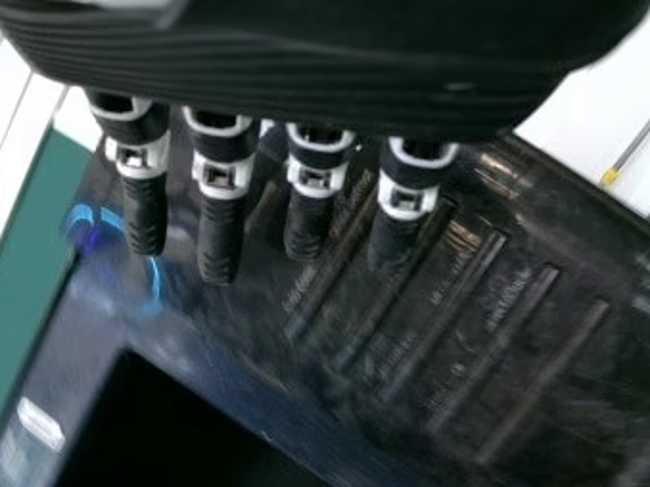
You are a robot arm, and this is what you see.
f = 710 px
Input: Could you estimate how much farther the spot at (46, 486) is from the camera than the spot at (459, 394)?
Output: 0.087 m
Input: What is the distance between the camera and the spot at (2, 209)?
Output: 0.741 m
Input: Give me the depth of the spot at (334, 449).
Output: 0.225 m
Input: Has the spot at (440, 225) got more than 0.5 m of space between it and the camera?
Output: No
